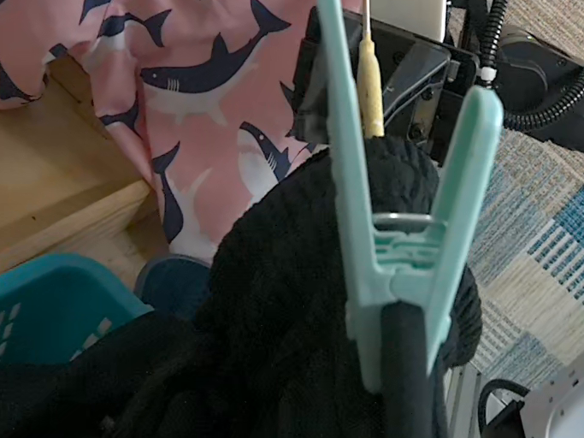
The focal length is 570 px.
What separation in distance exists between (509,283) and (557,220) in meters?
0.11

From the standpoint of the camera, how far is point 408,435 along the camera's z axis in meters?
0.08

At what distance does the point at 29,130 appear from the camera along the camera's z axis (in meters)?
0.58

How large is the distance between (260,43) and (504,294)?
48.5cm

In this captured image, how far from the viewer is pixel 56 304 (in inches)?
15.16

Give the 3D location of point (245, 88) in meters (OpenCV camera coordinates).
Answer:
(-0.035, -0.105, 0.495)

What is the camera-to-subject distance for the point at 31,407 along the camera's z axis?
25.0cm

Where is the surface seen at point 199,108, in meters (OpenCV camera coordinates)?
(-0.074, -0.091, 0.512)

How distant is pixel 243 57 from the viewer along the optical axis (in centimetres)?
49.6

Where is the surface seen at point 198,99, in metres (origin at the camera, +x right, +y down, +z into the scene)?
(-0.075, -0.098, 0.512)

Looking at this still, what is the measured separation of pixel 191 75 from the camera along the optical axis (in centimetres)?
51.3

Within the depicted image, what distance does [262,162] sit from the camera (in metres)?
0.49

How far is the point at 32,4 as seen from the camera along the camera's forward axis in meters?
0.48

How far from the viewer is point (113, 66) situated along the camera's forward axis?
515mm
